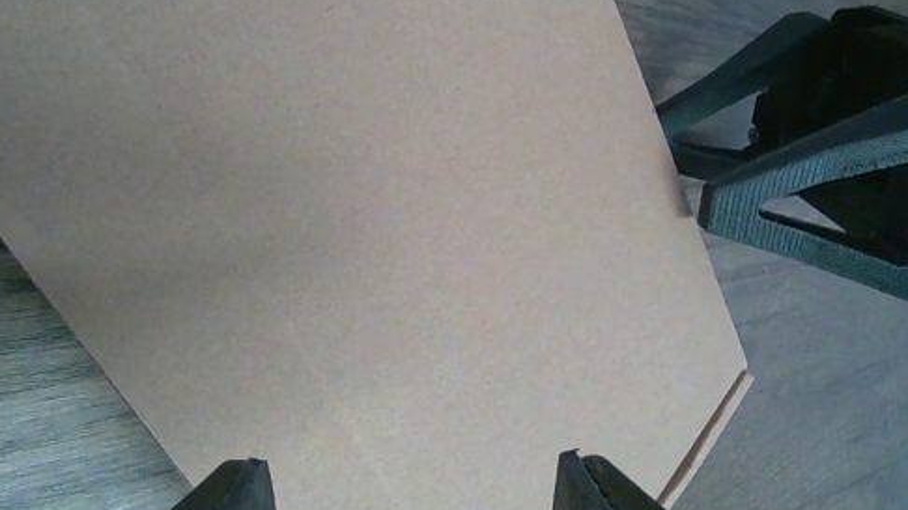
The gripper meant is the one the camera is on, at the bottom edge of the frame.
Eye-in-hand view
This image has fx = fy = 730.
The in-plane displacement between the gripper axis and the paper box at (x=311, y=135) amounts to 2.0 centimeters to the left and 2.9 centimeters up.
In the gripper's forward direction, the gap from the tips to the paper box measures 6.6 centimeters.
